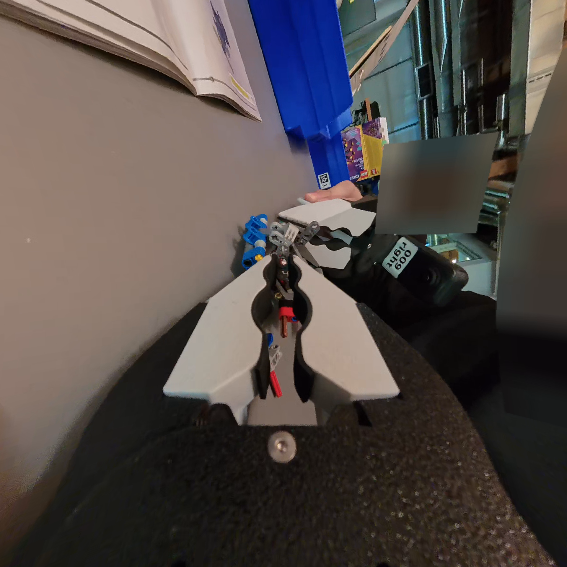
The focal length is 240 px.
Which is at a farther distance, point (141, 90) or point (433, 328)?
point (433, 328)

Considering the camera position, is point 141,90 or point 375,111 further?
point 375,111

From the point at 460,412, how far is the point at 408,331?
0.339m

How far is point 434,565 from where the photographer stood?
3.7 cm

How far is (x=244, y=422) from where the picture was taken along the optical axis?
13.2 cm

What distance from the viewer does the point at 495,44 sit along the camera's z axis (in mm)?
3599

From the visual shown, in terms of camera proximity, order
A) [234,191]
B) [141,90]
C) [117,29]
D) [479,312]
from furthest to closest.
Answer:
1. [479,312]
2. [234,191]
3. [141,90]
4. [117,29]

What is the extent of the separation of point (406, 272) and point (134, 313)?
9.83 inches

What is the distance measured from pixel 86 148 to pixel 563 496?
0.376 metres

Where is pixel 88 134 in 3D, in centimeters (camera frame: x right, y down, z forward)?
(-7.0, -5.4, 8.6)

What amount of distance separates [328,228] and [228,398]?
0.536 ft

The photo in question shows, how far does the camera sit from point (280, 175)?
29.8 centimetres

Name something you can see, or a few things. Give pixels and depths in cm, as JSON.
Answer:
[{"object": "grey table", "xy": [92, 184], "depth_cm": 8.4}, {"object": "blue bin", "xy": [304, 61], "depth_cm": 31.8}, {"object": "open instruction booklet", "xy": [153, 46], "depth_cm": 10.6}]

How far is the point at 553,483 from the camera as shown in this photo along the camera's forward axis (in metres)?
0.194

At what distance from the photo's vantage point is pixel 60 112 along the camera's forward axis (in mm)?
78

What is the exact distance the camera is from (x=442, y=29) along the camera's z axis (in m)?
4.279

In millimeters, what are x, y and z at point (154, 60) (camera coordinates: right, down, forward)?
(-60, -103, 110)

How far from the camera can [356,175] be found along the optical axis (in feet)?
2.261
